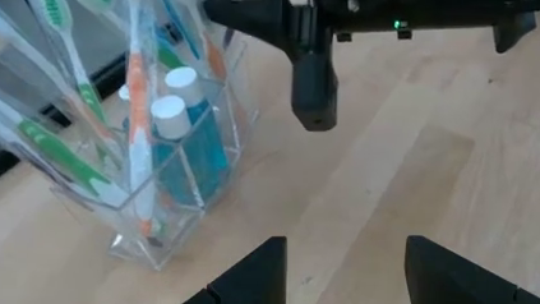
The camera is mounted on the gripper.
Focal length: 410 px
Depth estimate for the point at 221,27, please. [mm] 297 mm
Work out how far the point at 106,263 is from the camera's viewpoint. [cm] 31.1 cm
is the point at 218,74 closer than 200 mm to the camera No
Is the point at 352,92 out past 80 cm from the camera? No
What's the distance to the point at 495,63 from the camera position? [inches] 17.0 in
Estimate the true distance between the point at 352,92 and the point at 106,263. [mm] 273 mm
